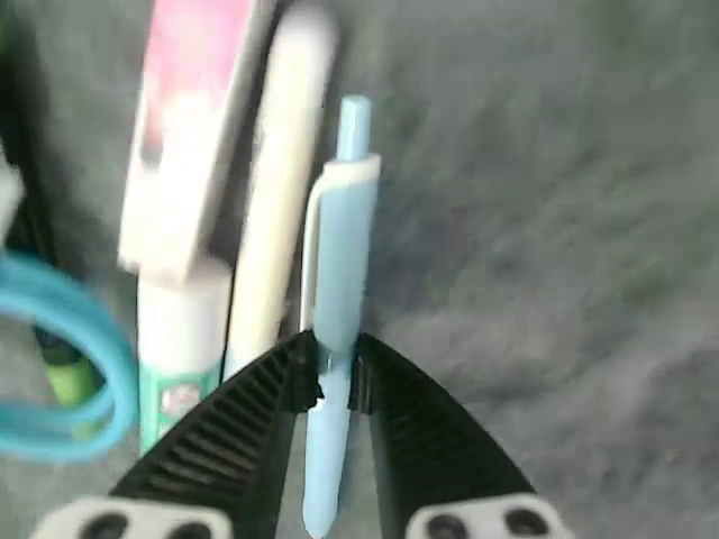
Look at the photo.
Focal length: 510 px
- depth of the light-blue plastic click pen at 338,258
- Roughly 4.4 inches
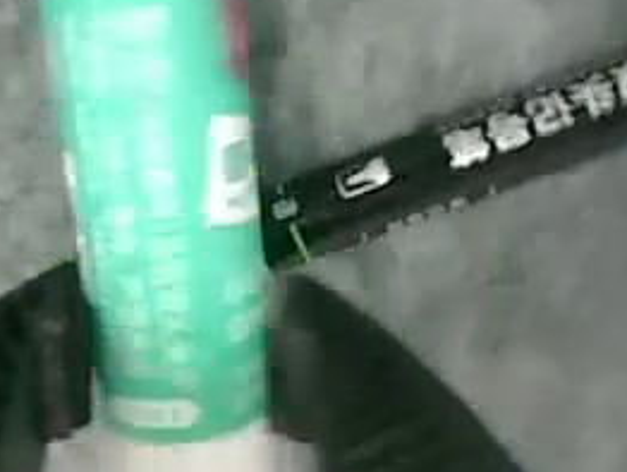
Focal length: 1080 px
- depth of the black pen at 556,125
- Roughly 5.1 inches
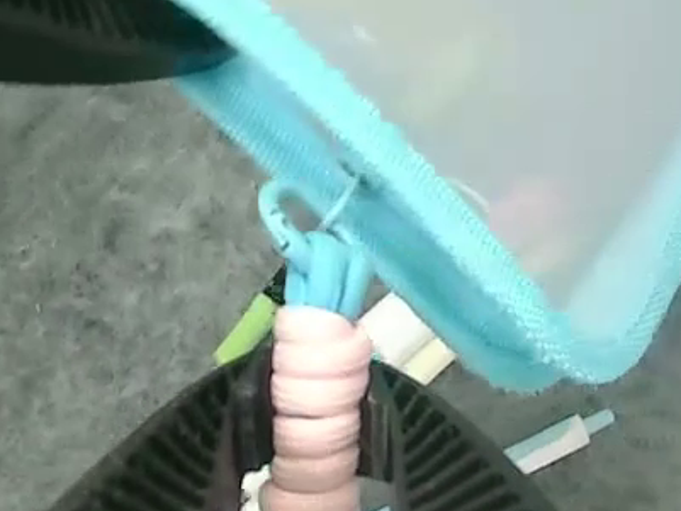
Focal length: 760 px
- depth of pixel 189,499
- Roughly 3.8 inches
